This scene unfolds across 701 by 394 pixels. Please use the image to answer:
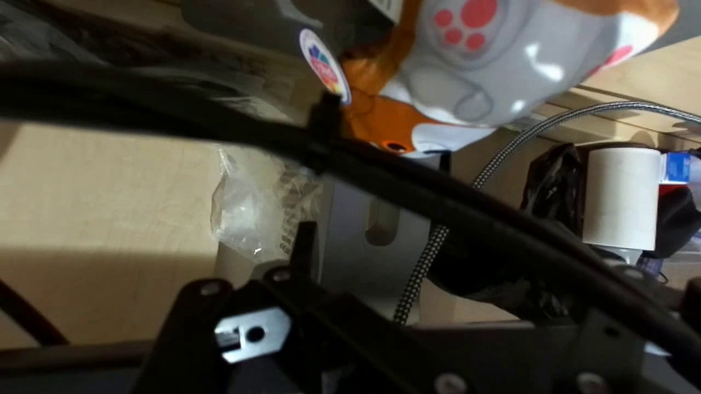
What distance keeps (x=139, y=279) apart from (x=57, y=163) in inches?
5.59

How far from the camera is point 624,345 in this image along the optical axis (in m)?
0.081

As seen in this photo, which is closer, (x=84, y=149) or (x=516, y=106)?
(x=516, y=106)

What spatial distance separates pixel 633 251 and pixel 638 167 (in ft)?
0.287

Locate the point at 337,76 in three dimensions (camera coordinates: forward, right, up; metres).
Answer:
(0.147, -0.006, 0.044)

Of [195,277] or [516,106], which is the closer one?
[516,106]

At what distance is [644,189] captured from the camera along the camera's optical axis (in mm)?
405

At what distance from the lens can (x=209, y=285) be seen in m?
0.107

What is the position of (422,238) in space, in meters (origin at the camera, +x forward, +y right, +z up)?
(0.246, 0.042, -0.025)

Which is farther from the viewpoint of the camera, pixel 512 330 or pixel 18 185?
pixel 18 185

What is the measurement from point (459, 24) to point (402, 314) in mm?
148

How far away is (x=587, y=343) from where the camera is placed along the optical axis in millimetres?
80

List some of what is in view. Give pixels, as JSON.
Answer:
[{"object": "blurred dark strip", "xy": [165, 112]}]

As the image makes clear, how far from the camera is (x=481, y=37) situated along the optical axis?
4.23 inches

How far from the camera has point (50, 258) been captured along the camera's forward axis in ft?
1.322

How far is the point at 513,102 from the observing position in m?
0.120

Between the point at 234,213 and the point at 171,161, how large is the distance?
88 millimetres

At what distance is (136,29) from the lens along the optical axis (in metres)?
0.229
